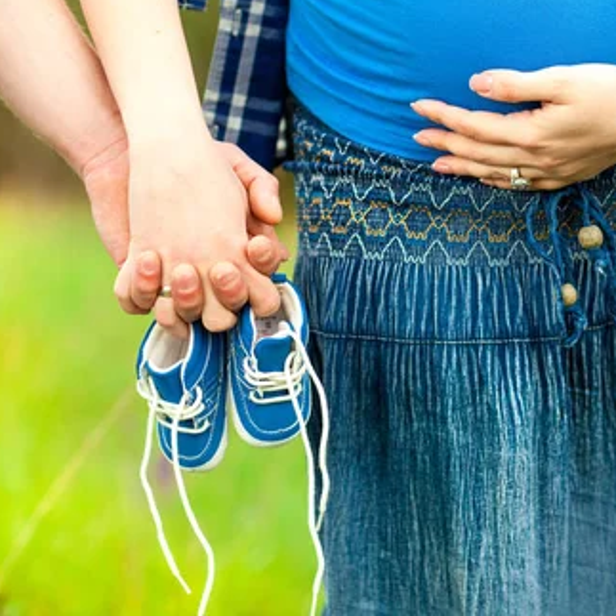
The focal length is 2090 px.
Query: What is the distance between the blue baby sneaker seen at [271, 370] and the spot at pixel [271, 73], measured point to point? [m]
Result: 0.26 m
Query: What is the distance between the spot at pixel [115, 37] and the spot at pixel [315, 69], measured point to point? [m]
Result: 0.16 m
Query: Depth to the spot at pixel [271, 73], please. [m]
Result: 1.42 m
